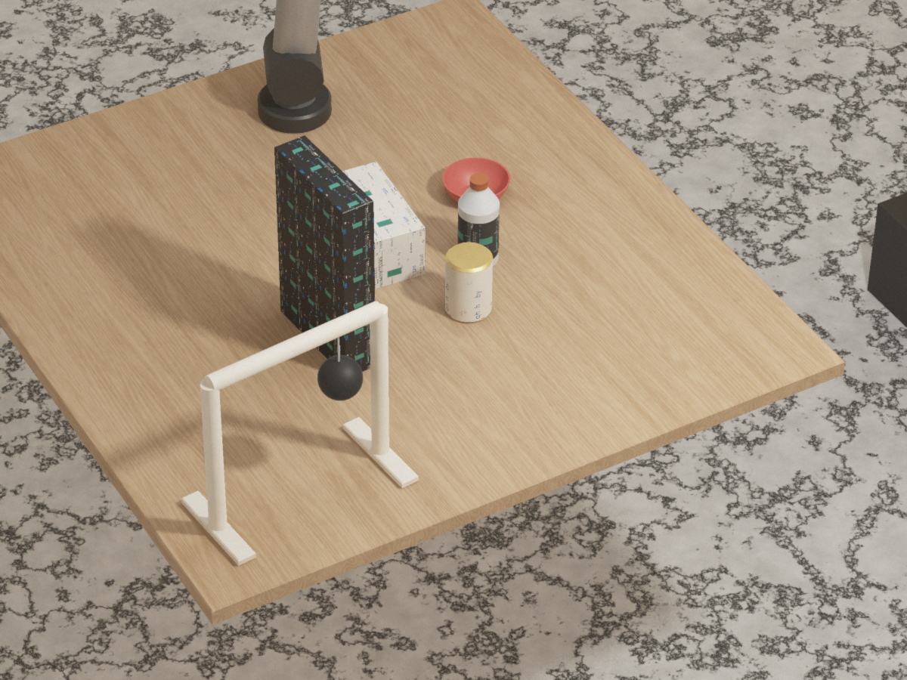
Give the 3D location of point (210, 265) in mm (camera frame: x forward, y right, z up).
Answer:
(4979, -392, 120)

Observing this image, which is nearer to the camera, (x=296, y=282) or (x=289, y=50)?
(x=296, y=282)

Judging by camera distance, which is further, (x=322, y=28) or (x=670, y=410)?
(x=322, y=28)

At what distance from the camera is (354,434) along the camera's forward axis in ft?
15.288

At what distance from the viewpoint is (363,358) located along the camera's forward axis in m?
4.769

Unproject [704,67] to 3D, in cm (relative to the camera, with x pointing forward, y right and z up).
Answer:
(698.7, 56.9, 61.6)

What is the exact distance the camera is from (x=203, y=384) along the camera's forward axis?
170.49 inches

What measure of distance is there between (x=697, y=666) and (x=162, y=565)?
3.334 feet

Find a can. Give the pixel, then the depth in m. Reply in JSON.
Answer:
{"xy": [468, 282], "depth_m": 4.816}

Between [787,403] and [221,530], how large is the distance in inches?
75.57

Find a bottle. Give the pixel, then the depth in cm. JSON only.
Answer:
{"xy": [479, 215], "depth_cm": 490.1}

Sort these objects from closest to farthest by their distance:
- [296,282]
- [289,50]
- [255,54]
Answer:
[296,282] → [289,50] → [255,54]

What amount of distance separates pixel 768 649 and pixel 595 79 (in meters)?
1.773

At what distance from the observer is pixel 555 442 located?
4667 mm

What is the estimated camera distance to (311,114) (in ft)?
17.162

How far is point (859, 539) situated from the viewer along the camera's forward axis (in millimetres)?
5842

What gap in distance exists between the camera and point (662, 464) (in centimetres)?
599.5

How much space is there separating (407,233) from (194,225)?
387 mm

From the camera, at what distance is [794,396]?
6147 mm
